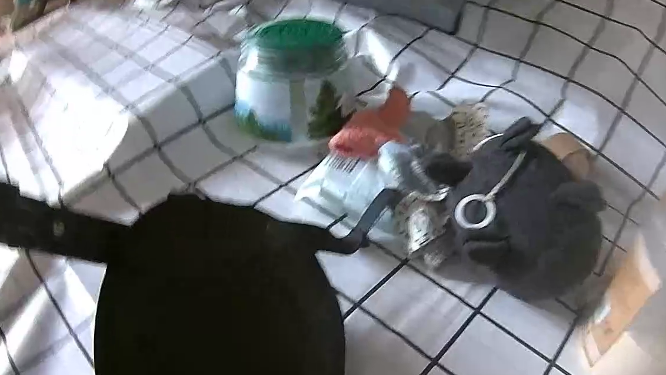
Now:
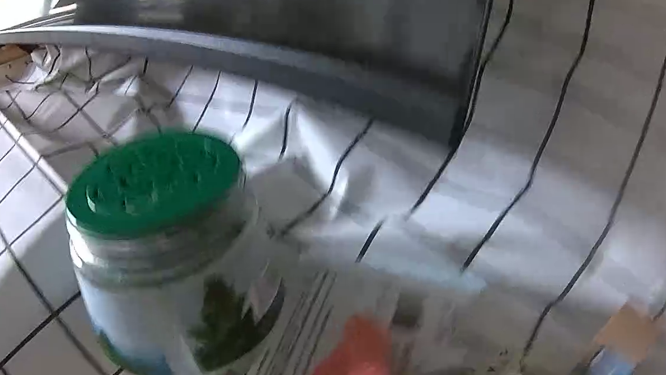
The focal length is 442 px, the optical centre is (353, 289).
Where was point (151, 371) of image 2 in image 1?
[278, 136]
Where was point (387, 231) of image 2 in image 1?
[422, 95]
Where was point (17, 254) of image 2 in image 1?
[181, 82]
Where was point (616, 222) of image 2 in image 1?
[568, 96]
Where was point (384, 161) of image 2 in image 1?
[422, 60]
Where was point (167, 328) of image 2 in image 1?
[296, 104]
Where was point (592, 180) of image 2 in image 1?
[551, 72]
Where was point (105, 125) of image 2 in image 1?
[224, 32]
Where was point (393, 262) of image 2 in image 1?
[427, 109]
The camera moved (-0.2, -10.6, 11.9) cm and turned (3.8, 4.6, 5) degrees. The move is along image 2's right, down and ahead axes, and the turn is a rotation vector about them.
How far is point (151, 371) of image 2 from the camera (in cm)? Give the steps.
Same point in image 1: (278, 136)
Lens distortion: too large to triangulate
Depth ~ 15.1 cm
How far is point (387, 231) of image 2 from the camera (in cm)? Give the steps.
Same point in image 1: (422, 95)
Lens distortion: too large to triangulate
Depth ~ 22.3 cm
